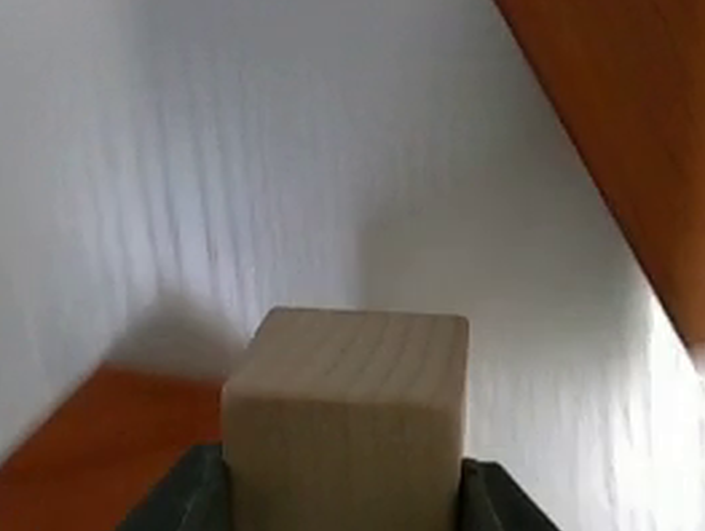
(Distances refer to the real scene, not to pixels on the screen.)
Point (532, 451) is how far from point (33, 443)? Answer in a sentence.
As the crow flies, point (33, 443) to point (532, 451) is 8.3 cm.

How much distance separates the camera from point (239, 462)? Answer in a sentence.
The camera's distance to point (239, 462) comes out to 13.2 cm.

i need the depth for point (121, 1)
Answer in a sentence.
The camera's distance to point (121, 1) comes out to 16.9 cm.

Estimate how far point (239, 462) lies from point (679, 189) in the physical scene. Answer in a sentence.
The straight-line distance between point (679, 189) and point (239, 462) is 6.6 cm.

Which of these is closer to the viewer: point (682, 175) or point (151, 12)? Answer in a sentence.
Checking point (682, 175) against point (151, 12), the one with less depth is point (682, 175).

Estimate how far from the lens point (33, 443) is. Answer in a sentence.
From where the picture was taken, point (33, 443) is about 16.3 cm away.

Which lies at the greater depth: point (532, 451) or point (679, 189)? Answer in a sentence.
As for point (532, 451) and point (679, 189), the farther away is point (532, 451).

Distance between point (121, 1) and point (682, 175) please
Answer in a sentence.
As the crow flies, point (121, 1) to point (682, 175) is 9.1 cm.

